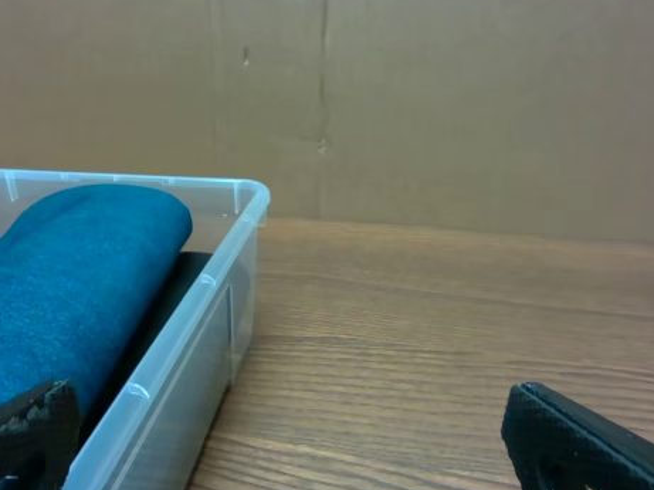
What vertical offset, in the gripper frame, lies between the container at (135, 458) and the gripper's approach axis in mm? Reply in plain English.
Jog 74 mm down.
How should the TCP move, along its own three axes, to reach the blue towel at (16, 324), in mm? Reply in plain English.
You'd move 123 mm left, 49 mm down and 97 mm forward.
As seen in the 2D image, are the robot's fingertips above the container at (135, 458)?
Yep.
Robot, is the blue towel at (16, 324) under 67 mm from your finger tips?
Nope
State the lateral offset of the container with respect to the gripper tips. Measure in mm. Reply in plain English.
Should be 58 mm left.
